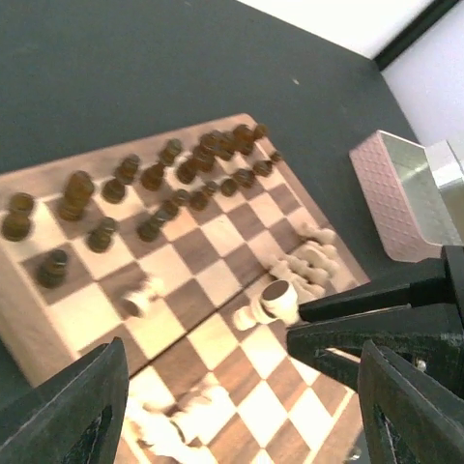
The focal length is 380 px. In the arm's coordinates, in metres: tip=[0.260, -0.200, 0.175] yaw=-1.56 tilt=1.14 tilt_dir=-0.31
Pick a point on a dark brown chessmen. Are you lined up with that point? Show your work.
Dark brown chessmen: pixel (15, 226)
Where the gripper would land if lowered straight down: (78, 430)
Gap right in the image ≈ -0.065 m
Gap up in the image ≈ 0.092 m
Image right, in the arm's axes = (cos(yaw), sin(yaw)) = (cos(-1.56), sin(-1.56)) = (0.011, -1.000)
Image up, in the arm's axes = (-sin(yaw), cos(yaw)) = (1.000, 0.011)
Move = gap right × image right + gap up × image up = -0.065 × (0.011, -1.000) + 0.092 × (1.000, 0.011) = (0.091, 0.066) m
Target = tip + move = (0.260, -0.200) + (0.091, 0.066) = (0.351, -0.134) m
Distance to move = √(0.091² + 0.066²) = 0.112 m
Lined up (within 0.02 m)? 0.112 ≥ 0.02, so no
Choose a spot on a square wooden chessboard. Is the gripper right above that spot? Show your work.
Square wooden chessboard: pixel (282, 413)
Where the gripper would land if lowered straight down: (78, 430)
Gap right in the image ≈ 0.128 m
Gap up in the image ≈ 0.019 m
Image right, in the arm's axes = (cos(yaw), sin(yaw)) = (cos(-1.56), sin(-1.56)) = (0.011, -1.000)
Image up, in the arm's axes = (-sin(yaw), cos(yaw)) = (1.000, 0.011)
Move = gap right × image right + gap up × image up = 0.128 × (0.011, -1.000) + 0.019 × (1.000, 0.011) = (0.020, -0.128) m
Target = tip + move = (0.260, -0.200) + (0.020, -0.128) = (0.280, -0.328) m
Distance to move = √(0.020² + (-0.128)²) = 0.130 m
Lined up (within 0.02 m)? 0.130 ≥ 0.02, so no
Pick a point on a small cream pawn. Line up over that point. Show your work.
Small cream pawn: pixel (140, 299)
Where the gripper would land if lowered straight down: (78, 430)
Gap right in the image ≈ 0.013 m
Gap up in the image ≈ 0.072 m
Image right, in the arm's axes = (cos(yaw), sin(yaw)) = (cos(-1.56), sin(-1.56)) = (0.011, -1.000)
Image up, in the arm's axes = (-sin(yaw), cos(yaw)) = (1.000, 0.011)
Move = gap right × image right + gap up × image up = 0.013 × (0.011, -1.000) + 0.072 × (1.000, 0.011) = (0.072, -0.012) m
Target = tip + move = (0.260, -0.200) + (0.072, -0.012) = (0.332, -0.212) m
Distance to move = √(0.072² + (-0.012)²) = 0.073 m
Already lined up (within 0.02 m)? 0.073 ≥ 0.02, so no
